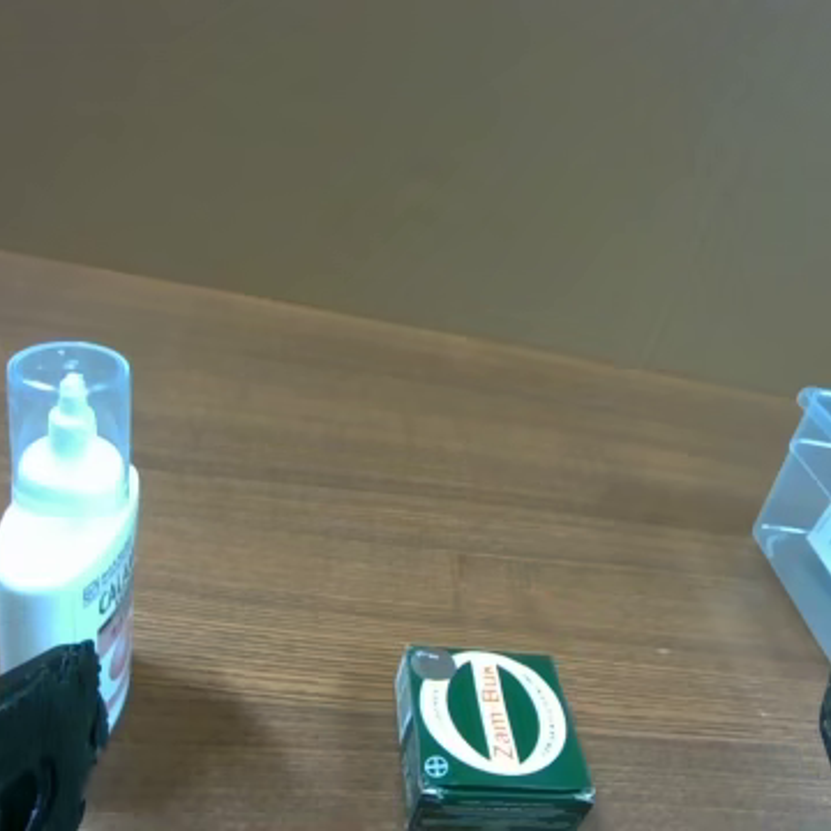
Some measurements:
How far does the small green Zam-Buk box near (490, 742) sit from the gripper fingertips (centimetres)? 18.2
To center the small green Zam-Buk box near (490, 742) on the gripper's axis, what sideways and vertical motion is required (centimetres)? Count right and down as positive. [0.8, 14.3]
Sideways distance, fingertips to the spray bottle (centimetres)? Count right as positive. -10.5
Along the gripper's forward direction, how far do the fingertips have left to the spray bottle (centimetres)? 9.3
